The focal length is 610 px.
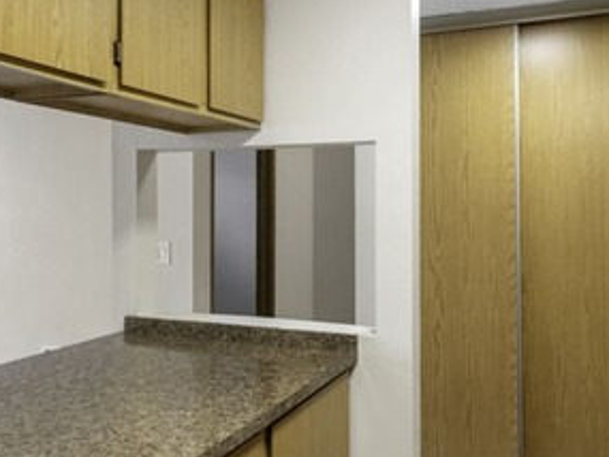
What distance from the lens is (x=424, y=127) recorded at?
3155 millimetres

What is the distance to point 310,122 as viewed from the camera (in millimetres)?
2136

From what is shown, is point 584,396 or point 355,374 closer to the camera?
point 355,374

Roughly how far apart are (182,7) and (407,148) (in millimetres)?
829

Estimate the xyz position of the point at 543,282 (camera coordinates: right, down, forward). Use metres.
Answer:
(1.18, 0.26, 2.97)

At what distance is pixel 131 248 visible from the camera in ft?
7.84

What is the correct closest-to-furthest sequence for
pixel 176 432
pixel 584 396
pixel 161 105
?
1. pixel 176 432
2. pixel 161 105
3. pixel 584 396

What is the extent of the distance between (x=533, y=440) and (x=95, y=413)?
7.73ft

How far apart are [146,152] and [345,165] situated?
184 centimetres

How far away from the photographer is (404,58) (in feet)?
6.60

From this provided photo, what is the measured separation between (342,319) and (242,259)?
2.51ft

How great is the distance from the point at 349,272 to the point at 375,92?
2.03 metres

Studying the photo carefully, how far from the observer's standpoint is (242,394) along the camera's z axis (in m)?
1.57

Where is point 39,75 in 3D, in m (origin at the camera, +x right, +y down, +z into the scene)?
(-0.59, -0.34, 1.35)

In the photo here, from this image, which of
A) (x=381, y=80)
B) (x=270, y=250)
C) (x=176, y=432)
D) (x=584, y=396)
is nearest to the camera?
(x=176, y=432)

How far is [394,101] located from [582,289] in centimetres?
153

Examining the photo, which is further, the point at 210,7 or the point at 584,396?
the point at 584,396

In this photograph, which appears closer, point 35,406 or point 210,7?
point 35,406

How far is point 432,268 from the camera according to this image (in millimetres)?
3137

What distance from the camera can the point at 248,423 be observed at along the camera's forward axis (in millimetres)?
1349

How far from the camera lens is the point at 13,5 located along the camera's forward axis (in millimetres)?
1219

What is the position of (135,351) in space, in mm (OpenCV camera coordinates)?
(-579, 421, 2092)

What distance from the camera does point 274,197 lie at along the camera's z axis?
12.6ft
